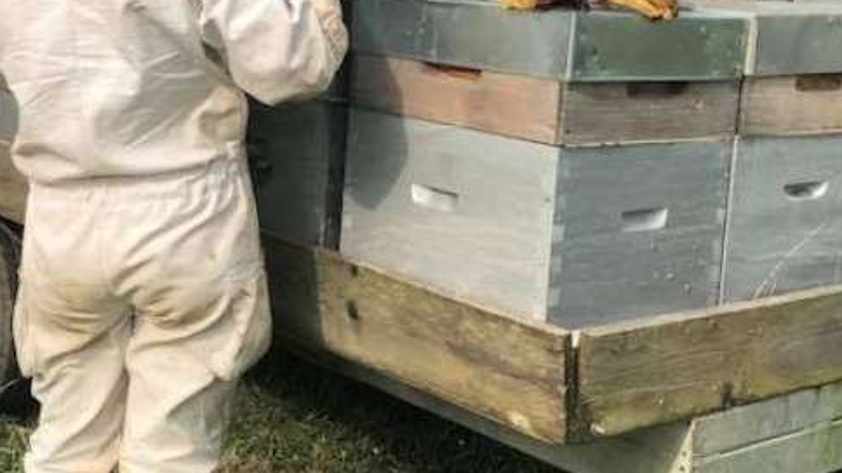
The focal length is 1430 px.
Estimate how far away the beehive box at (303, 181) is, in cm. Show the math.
Endpoints: (319, 97), (310, 246)
Actual span ≈ 33.8 cm
Span in pixels = sqrt((319 - 310)^2 + (246 - 97)^2) = 149 px
Depth = focal length * actual span / span in pixels = 1430 * 33.8 / 149 = 324.4 cm
